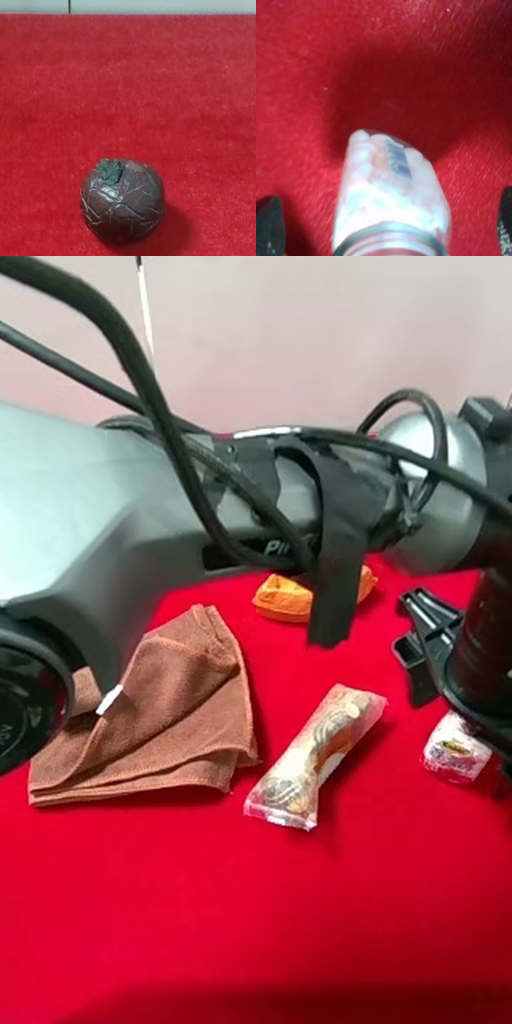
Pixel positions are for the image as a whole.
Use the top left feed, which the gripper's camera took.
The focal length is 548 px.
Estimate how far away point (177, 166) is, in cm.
49.7
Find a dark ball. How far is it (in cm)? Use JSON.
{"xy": [121, 200], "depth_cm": 39.6}
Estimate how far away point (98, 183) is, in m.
0.403
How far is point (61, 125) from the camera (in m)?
0.533
